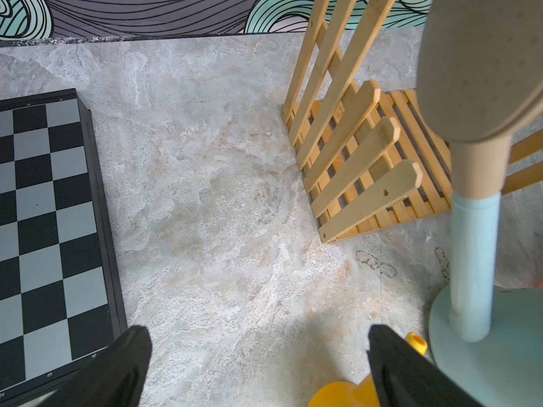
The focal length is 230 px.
How far to go forward till I'm level with the chessboard seen at (x=30, y=307)?
A. 2 inches
B. 4 inches
B. 4 inches
Tell me whether the chessboard seen at (x=30, y=307) is left or right of the end effector.
A. right
B. left
B. left
